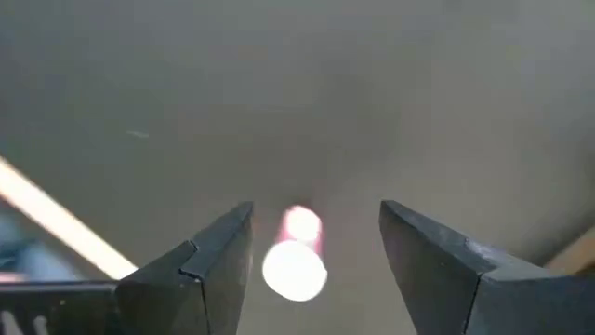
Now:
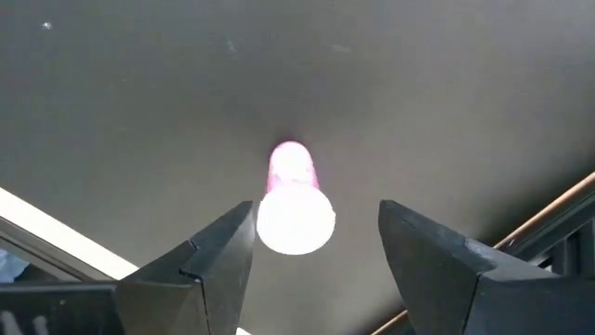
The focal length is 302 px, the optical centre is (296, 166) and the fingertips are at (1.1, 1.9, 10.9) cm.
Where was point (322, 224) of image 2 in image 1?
[315, 278]
